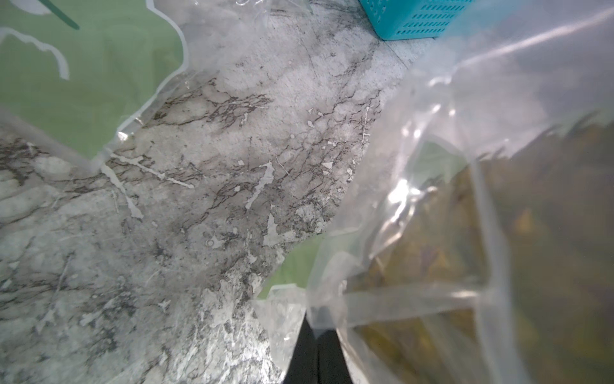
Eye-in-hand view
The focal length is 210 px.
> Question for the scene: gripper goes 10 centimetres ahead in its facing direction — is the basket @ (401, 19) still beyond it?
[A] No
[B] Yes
B
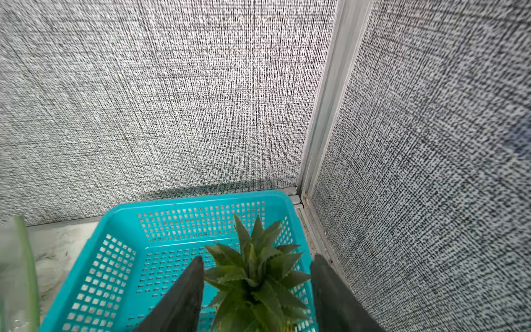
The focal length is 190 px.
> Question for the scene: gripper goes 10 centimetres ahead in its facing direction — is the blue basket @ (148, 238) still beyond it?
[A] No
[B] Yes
B
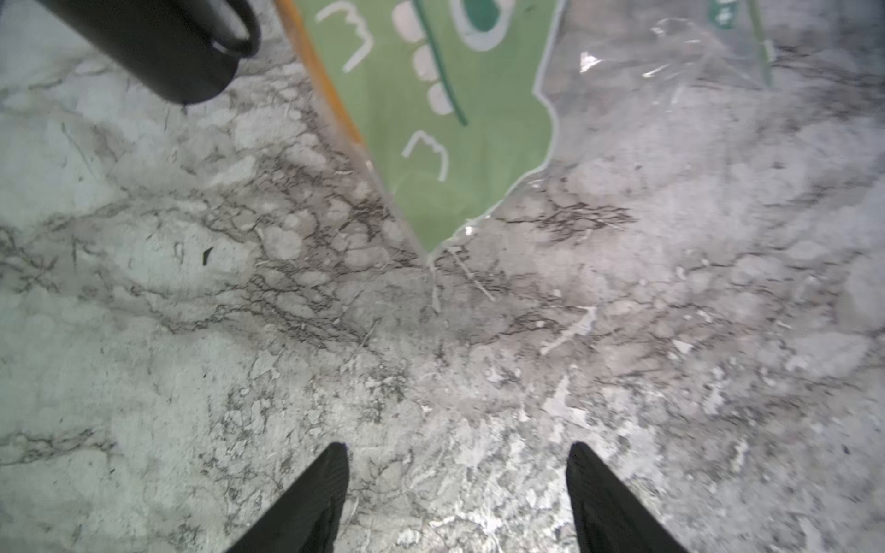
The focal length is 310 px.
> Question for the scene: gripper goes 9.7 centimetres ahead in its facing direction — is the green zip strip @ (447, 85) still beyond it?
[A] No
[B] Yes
B
